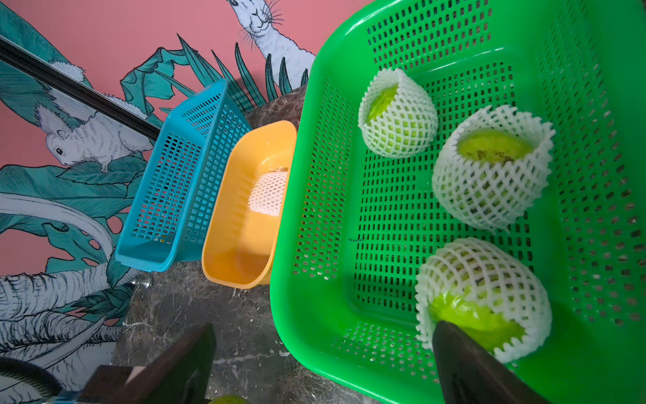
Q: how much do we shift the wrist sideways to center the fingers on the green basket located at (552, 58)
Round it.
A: right 0.21 m
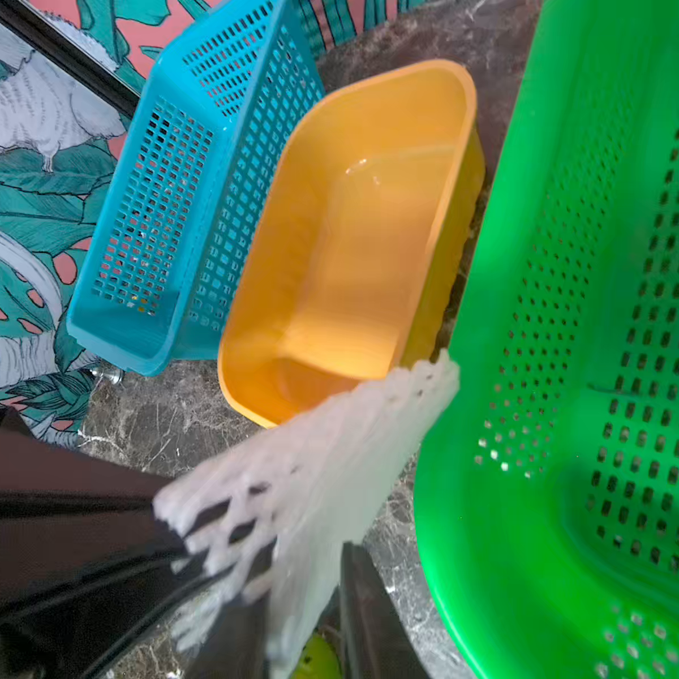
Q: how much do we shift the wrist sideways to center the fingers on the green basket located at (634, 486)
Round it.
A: right 0.16 m
